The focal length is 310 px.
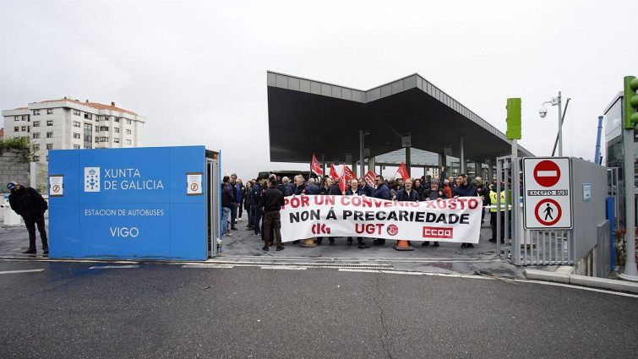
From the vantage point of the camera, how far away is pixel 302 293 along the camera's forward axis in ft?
14.8

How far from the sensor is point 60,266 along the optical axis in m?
6.39

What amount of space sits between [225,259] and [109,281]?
6.90 feet

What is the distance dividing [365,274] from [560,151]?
19029 millimetres

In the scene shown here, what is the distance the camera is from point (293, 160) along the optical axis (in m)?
49.6

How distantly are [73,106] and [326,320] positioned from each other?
85.1 m

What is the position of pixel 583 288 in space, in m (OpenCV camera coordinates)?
(4.12, 1.70, 4.80)

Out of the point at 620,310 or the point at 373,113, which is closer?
the point at 620,310

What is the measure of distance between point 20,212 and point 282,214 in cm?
638

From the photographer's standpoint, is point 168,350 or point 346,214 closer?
point 168,350

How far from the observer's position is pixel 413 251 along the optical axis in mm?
7461

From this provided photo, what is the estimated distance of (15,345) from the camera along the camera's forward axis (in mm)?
3102

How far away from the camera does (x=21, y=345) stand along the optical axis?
310cm

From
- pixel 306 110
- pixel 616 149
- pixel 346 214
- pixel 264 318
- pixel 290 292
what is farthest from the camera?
pixel 306 110

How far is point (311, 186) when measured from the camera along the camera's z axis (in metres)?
8.79

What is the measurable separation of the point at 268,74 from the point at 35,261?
1188 centimetres

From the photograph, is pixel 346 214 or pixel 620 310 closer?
pixel 620 310

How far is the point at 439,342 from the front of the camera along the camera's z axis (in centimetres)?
309

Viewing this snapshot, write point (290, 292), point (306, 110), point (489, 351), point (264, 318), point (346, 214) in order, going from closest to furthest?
1. point (489, 351)
2. point (264, 318)
3. point (290, 292)
4. point (346, 214)
5. point (306, 110)

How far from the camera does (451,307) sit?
398 centimetres

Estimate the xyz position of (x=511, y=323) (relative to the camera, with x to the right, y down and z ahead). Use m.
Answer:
(2.20, 1.65, 3.53)

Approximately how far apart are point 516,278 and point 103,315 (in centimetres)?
624

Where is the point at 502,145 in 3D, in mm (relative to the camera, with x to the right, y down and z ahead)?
(23789, -4385, 40062)
